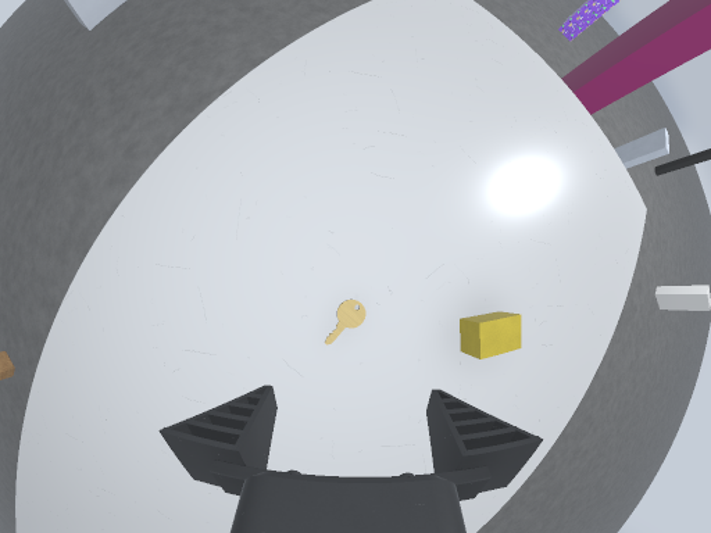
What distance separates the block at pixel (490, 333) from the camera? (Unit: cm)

19.2

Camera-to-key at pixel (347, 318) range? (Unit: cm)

20.2

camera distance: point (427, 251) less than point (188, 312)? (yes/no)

no

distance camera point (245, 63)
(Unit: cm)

81.4

